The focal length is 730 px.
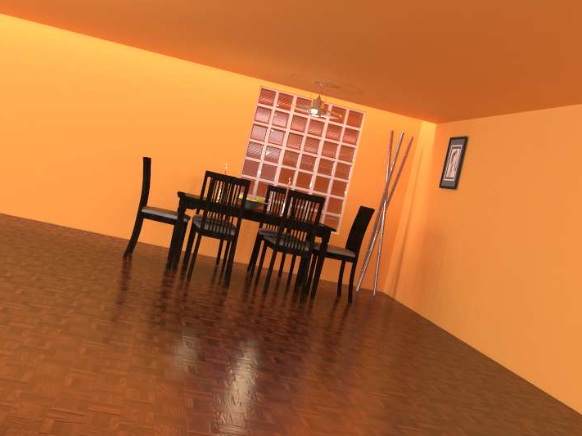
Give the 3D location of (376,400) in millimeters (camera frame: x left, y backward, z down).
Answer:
(-372, -3178, 787)

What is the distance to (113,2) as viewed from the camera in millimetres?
4553

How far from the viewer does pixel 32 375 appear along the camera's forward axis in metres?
2.49

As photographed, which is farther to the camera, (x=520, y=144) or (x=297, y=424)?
(x=520, y=144)

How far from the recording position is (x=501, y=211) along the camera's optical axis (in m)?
5.17

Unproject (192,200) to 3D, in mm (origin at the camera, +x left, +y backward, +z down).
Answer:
(744, -5507, -138)

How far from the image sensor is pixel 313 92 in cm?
662

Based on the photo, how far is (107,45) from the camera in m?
6.70

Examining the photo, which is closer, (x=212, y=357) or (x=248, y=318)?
(x=212, y=357)

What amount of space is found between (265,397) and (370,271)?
453 cm

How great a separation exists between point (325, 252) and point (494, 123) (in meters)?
1.65

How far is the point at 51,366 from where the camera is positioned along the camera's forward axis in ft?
8.66

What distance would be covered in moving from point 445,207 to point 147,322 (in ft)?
10.9

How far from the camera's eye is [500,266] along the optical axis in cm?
502

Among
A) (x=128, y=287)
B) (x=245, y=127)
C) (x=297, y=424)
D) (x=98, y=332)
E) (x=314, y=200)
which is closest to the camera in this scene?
(x=297, y=424)

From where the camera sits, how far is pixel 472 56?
12.6ft

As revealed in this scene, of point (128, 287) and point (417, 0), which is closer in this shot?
point (417, 0)

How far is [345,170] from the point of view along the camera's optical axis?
7179mm

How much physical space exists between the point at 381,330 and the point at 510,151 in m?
1.60

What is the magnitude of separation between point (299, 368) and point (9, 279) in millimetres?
1669

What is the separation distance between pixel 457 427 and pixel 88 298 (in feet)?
6.58

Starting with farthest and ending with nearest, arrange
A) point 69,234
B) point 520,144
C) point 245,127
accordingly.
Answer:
point 245,127, point 69,234, point 520,144

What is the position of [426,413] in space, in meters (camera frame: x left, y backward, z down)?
(-0.58, -3.15, 0.84)
